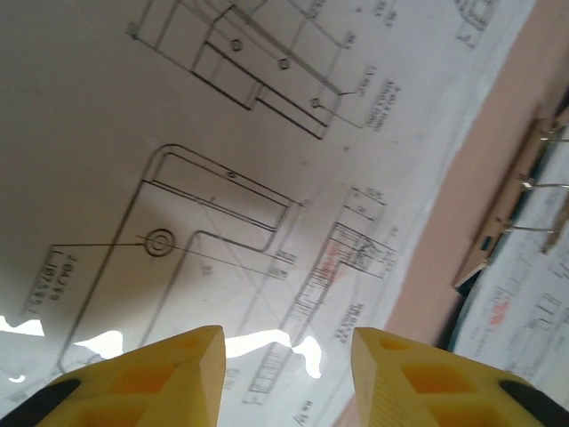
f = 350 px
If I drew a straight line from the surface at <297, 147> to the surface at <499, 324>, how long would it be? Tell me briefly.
207 mm or so.
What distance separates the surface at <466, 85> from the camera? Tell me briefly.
148 mm or so.
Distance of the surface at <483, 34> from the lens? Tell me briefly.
The depth is 144 mm.
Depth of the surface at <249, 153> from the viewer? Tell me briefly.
Around 108 mm.
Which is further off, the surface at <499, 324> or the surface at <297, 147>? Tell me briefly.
The surface at <499, 324> sits farther back.
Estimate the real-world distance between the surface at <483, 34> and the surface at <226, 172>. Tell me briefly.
Roughly 123 mm in a straight line.
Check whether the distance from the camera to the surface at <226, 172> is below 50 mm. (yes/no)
No.
